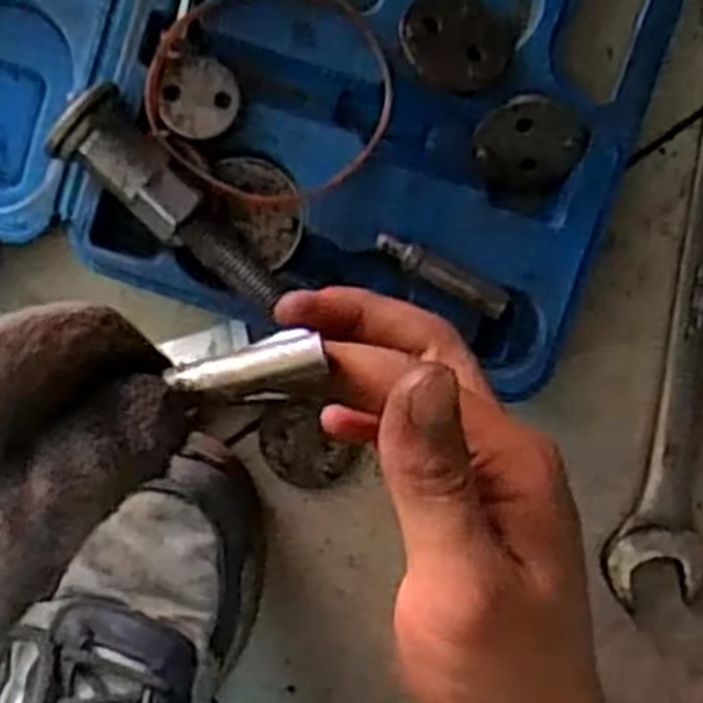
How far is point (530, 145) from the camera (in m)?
0.39
